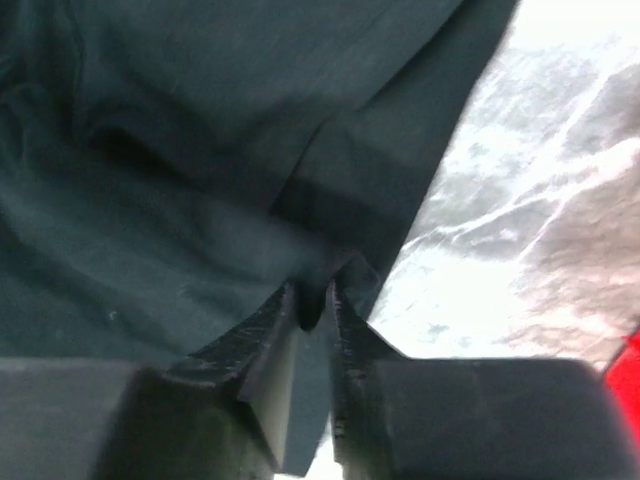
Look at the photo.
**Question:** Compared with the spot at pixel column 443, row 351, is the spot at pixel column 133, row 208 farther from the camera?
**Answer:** No.

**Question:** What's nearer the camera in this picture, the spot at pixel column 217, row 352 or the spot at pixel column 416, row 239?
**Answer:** The spot at pixel column 217, row 352, by the look of it.

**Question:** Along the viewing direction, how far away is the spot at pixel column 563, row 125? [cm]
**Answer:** The depth is 16.7 centimeters.

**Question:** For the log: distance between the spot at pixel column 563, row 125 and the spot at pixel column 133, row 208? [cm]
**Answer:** Straight line: 19.3 centimeters.

